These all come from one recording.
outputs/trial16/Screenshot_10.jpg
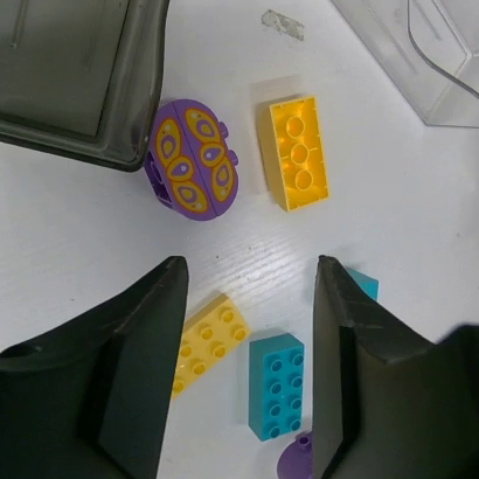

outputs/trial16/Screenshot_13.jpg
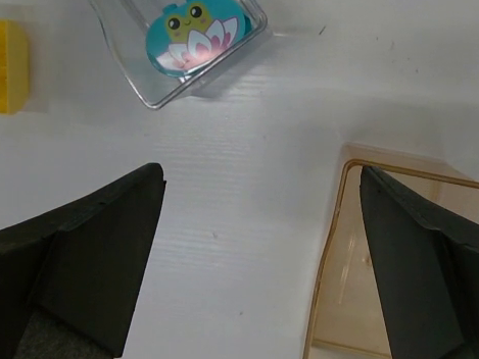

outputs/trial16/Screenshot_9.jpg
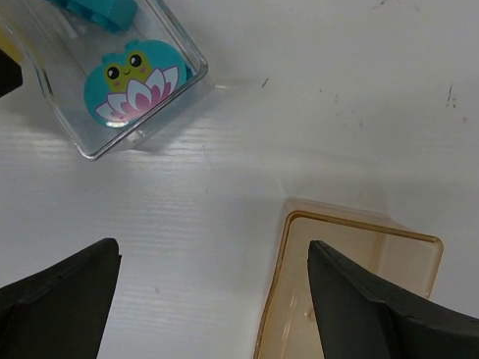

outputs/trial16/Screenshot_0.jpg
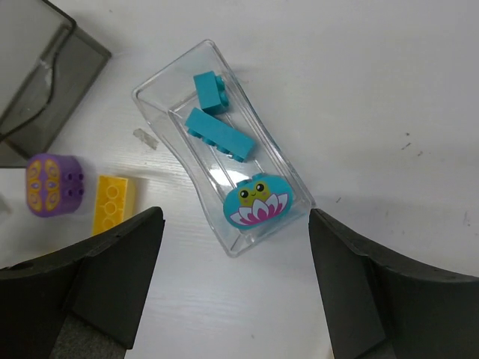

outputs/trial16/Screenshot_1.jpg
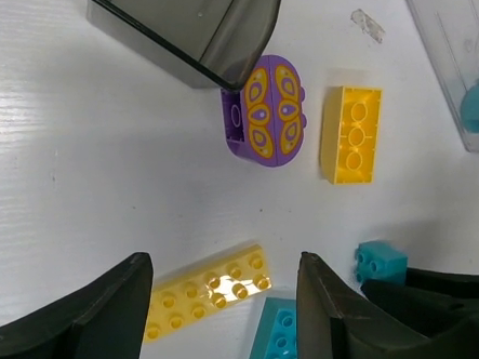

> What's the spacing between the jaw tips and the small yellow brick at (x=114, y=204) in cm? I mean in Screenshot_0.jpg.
approx. 18.5 centimeters
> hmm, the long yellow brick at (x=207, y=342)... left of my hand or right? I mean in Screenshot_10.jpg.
left
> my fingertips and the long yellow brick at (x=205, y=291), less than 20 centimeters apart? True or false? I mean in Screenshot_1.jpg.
true
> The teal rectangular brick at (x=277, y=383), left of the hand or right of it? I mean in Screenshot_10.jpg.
right
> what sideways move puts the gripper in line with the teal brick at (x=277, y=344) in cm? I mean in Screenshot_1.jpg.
right 4.1 centimeters
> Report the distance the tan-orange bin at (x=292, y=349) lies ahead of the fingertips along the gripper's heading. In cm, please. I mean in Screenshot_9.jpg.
approx. 1.3 centimeters
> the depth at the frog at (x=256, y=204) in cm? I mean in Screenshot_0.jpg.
approx. 25.8 centimeters
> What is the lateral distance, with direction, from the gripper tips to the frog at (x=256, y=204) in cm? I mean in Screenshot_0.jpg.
right 1.5 centimeters
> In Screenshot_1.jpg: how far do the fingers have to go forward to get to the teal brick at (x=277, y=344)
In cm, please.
approx. 3.8 centimeters
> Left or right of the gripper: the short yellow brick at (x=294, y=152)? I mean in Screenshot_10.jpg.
right
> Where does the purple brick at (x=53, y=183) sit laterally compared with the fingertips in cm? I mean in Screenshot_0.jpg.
left 18.2 centimeters
